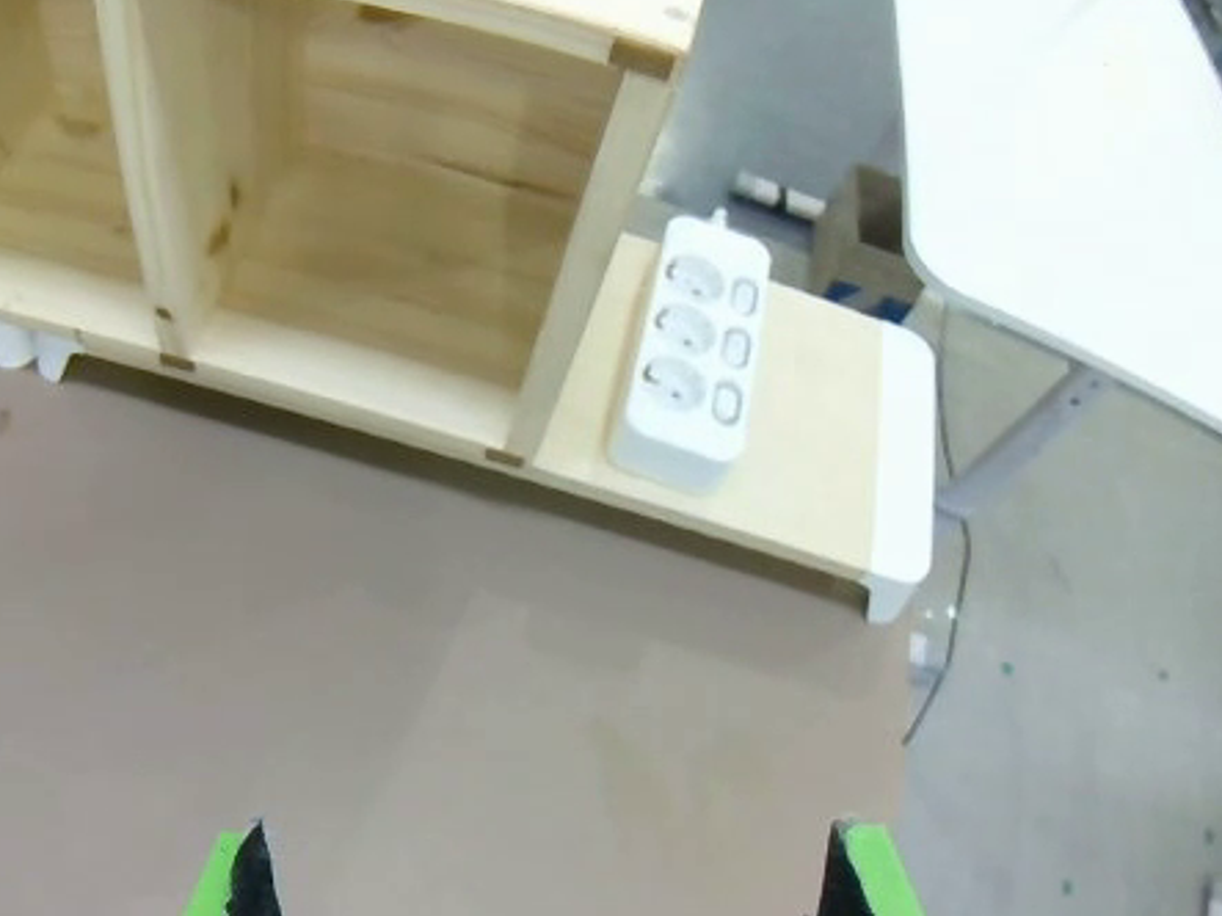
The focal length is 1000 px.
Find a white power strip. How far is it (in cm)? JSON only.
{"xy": [685, 406], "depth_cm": 53.6}
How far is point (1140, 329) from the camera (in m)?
0.82
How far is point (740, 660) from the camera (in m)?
0.58
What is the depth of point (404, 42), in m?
0.50
